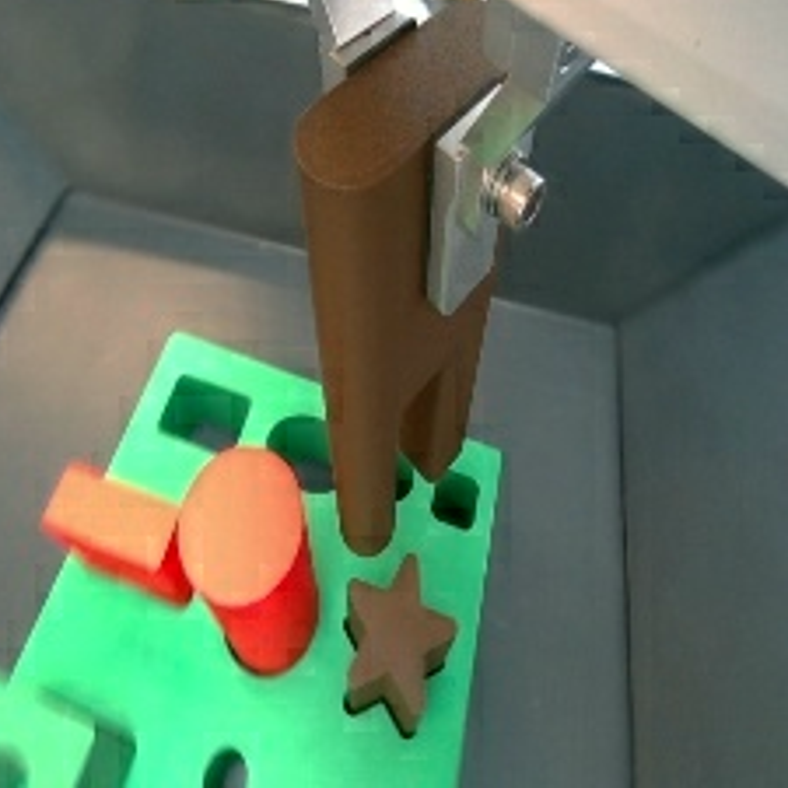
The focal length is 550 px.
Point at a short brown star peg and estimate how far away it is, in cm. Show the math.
Pixel: (397, 639)
Endpoints: (358, 647), (446, 647)
Apparent size = 446 − 358 = 88 px
Physical size ≈ 4.1 cm
Distance = focal length × physical size ÷ apparent size = 550 × 4.1 ÷ 88 = 25.6 cm
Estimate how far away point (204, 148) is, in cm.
44.1
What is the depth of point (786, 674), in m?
0.278
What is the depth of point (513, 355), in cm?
43.8
